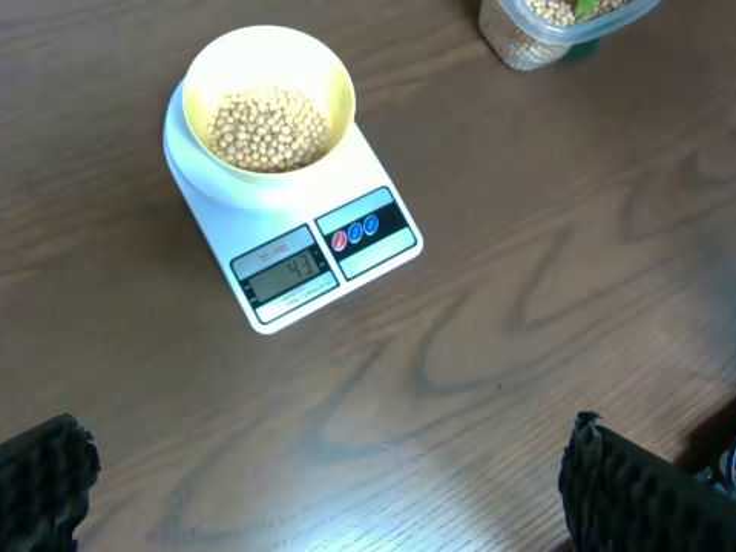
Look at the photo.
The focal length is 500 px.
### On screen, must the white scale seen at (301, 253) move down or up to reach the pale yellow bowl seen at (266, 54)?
Up.

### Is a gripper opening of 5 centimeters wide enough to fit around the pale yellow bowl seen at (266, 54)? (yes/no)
No.

